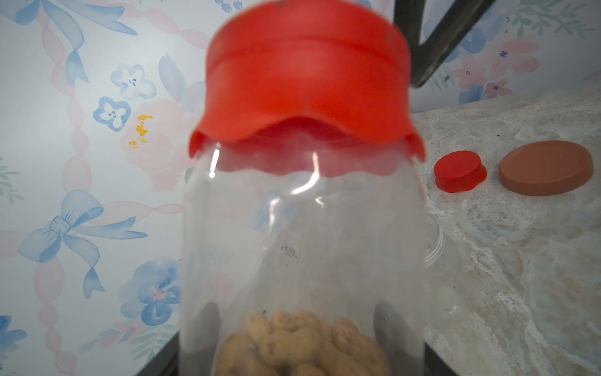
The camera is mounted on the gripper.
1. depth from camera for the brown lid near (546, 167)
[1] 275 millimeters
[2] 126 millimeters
[1]
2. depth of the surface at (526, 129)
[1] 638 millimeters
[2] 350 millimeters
[2]
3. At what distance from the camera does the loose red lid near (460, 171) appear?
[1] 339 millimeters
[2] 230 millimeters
[1]
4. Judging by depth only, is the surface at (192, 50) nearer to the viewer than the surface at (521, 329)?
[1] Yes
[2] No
[2]
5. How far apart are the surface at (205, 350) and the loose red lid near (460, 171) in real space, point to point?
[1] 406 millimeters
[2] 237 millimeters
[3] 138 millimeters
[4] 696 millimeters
[1]
